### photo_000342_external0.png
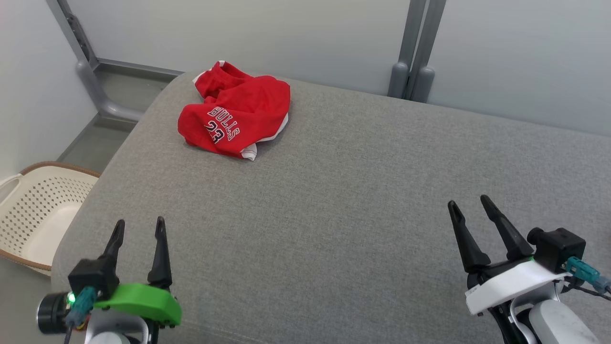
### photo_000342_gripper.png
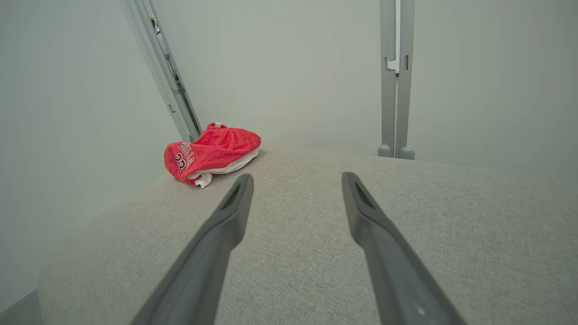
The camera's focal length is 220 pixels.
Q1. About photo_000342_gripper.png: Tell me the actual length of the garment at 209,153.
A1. Roughly 20.5 centimeters.

